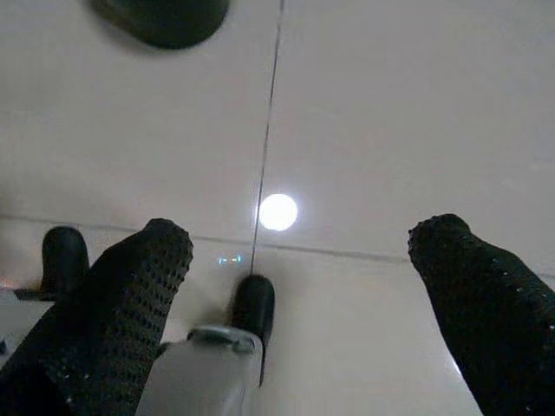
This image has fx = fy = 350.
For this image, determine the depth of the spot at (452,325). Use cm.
7.9
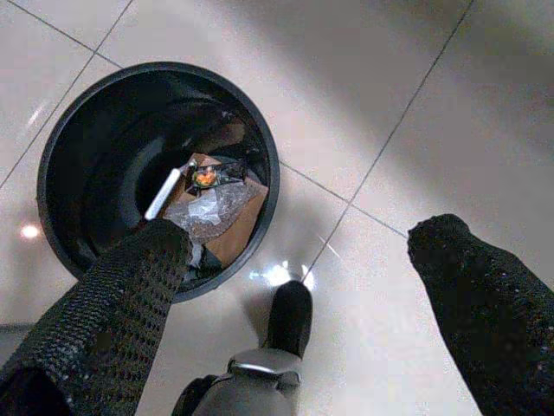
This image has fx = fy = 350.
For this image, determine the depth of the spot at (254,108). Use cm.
37.2
